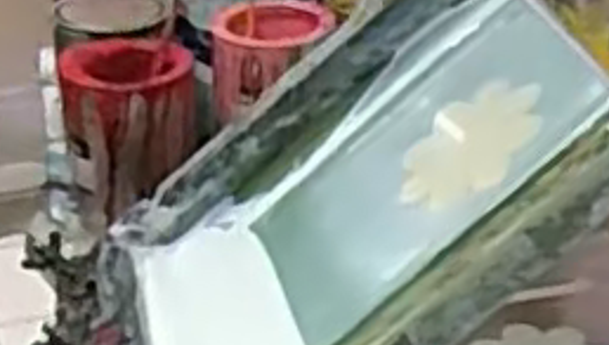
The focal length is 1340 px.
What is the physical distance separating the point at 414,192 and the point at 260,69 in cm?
32.3

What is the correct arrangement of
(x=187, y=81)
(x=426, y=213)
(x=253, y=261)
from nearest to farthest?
(x=426, y=213) < (x=253, y=261) < (x=187, y=81)

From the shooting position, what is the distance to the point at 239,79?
120.3 cm

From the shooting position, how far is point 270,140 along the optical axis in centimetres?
105.6

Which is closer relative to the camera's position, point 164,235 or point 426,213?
point 426,213

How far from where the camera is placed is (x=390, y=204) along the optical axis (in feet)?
3.018

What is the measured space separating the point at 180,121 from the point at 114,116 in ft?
0.184

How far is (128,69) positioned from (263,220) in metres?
0.265

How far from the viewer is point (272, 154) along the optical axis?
1056 millimetres

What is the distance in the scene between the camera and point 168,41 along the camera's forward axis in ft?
3.950

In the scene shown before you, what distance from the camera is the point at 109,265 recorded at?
1.046 metres

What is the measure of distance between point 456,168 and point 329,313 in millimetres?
130

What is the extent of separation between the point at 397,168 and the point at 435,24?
5.88 inches

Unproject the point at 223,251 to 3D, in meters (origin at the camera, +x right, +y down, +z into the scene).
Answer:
(-0.061, 0.060, 1.016)

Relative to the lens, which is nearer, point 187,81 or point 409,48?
point 409,48

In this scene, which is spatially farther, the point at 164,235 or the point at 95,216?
the point at 95,216

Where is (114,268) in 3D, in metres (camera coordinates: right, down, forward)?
(-0.145, 0.073, 1.041)

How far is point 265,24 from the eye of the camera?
4.131ft

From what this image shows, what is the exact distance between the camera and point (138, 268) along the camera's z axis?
3.397 feet

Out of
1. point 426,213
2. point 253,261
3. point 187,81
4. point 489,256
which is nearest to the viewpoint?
point 489,256

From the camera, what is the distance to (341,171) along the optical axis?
0.991 m

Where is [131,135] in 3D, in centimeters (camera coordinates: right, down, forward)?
(-14.6, -3.1, 115.3)

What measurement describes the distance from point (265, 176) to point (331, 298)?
194 millimetres
